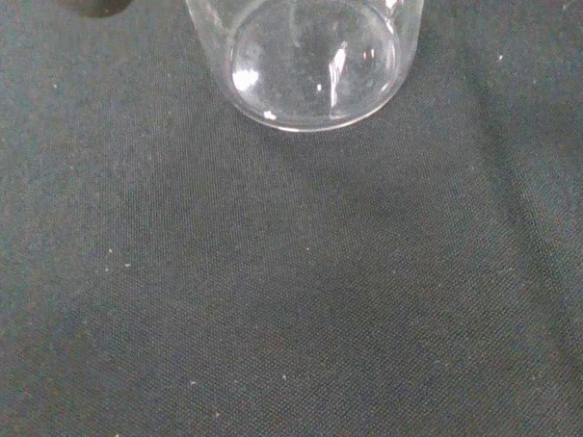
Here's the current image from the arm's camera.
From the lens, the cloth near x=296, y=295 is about 0.154 metres away.
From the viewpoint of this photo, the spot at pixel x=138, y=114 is 0.183 metres away.
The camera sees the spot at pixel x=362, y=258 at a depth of 0.157 metres.
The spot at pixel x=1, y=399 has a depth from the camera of 0.147 metres.
